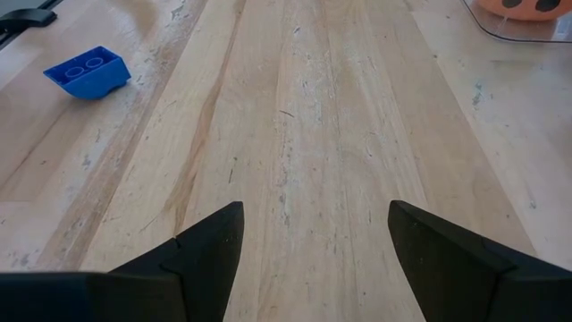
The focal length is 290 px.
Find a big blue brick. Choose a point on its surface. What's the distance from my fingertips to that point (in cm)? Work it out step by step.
Where the fingertips would meet: pixel (315, 213), depth ≈ 10.9 cm
Big blue brick: pixel (92, 74), depth ≈ 21.9 cm
Forward = object depth - fingertip depth = 21.9 - 10.9 = 11.0 cm
Right of the fingertips ≈ -15.9 cm
Down from the fingertips ≈ -8.6 cm
Straight-line distance = √(forward² + right² + down²) = √(11.0² + (-15.9)² + (-8.6)²) = 21.2 cm
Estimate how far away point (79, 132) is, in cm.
21.0
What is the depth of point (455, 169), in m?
0.182
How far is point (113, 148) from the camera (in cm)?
19.9
